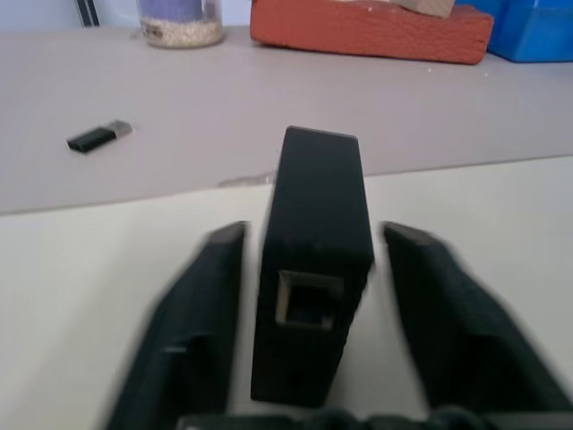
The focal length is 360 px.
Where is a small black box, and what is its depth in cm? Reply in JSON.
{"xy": [317, 251], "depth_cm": 6.5}
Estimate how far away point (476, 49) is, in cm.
33.8
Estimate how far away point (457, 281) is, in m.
0.072
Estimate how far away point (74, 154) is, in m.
0.193
